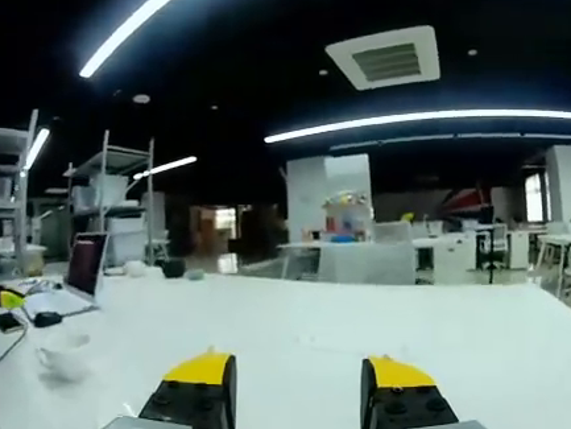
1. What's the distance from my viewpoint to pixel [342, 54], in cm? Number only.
212.9
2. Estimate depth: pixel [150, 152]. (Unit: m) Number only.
2.724
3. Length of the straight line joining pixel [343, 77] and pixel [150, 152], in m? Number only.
2.236
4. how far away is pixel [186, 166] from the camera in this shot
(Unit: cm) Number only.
557.3
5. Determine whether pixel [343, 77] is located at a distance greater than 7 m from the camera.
No.
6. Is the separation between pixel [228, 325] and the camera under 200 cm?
Yes.
